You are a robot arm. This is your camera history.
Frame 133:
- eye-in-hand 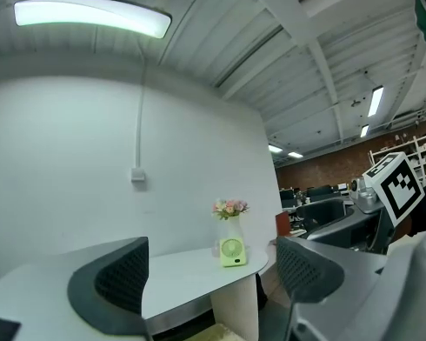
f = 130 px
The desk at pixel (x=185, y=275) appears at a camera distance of 0.529 m.
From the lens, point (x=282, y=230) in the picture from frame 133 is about 1.768 m away.
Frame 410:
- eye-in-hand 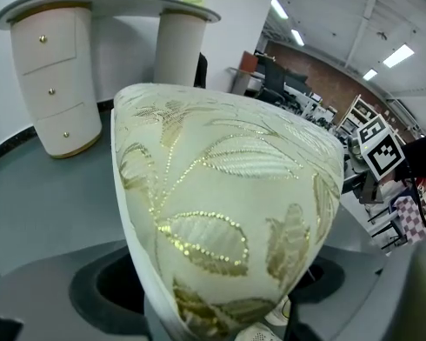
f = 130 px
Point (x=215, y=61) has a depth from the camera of 0.595 m.
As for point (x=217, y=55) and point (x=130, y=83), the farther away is point (x=217, y=55).
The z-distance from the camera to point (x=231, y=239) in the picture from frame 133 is 0.697 m.
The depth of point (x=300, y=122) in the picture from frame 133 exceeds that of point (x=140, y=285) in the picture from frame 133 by 2.862 m.
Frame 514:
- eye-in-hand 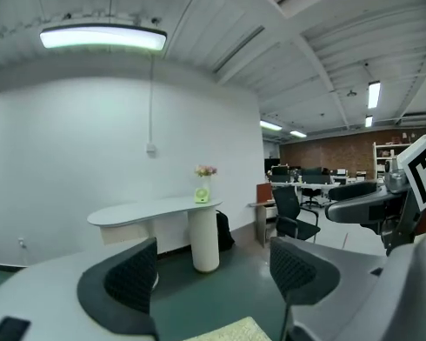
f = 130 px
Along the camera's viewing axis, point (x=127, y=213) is 0.881 m out.
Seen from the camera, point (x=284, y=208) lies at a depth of 1.694 m.
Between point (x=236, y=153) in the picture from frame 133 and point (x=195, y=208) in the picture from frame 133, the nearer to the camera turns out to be point (x=195, y=208) in the picture from frame 133.
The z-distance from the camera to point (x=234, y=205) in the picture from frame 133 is 0.741 m.
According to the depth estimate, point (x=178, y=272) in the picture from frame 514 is 1.113 m from the camera.
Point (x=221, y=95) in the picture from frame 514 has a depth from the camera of 1.869 m.
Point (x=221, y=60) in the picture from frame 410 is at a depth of 0.602 m.
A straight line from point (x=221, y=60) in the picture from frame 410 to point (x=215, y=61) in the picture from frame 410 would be 0.044 m long.
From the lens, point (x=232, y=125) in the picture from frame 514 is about 1.963 m away.
